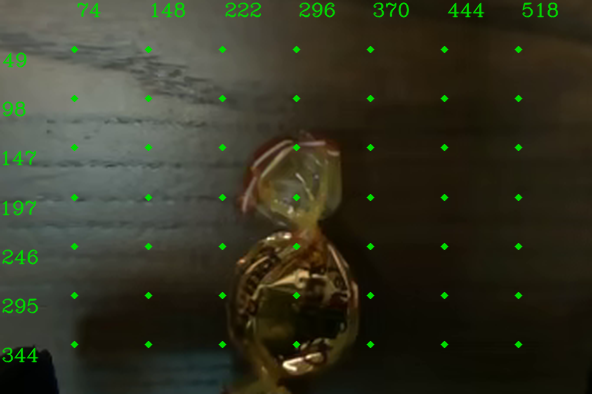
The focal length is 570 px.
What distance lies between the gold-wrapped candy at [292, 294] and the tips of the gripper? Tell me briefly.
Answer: The gap between the jaw tips and the gold-wrapped candy at [292, 294] is about 1.4 centimetres.
